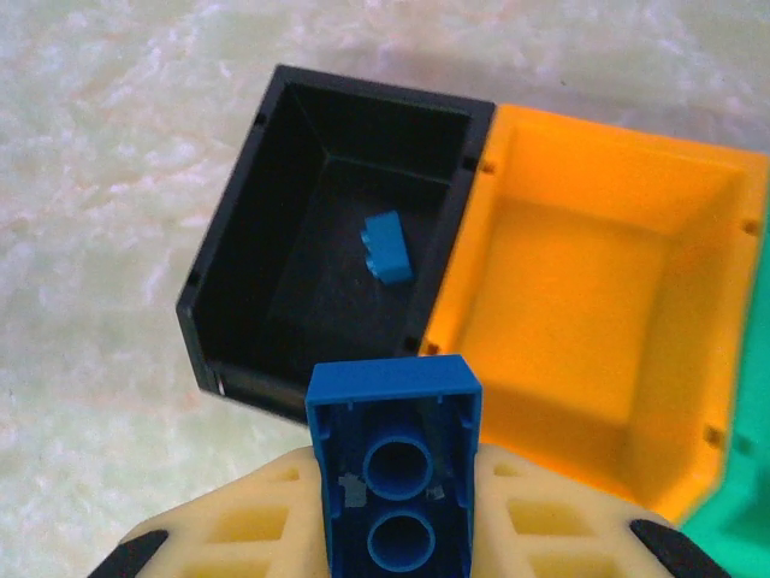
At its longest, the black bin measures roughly 182 mm.
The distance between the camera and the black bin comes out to 254 mm.
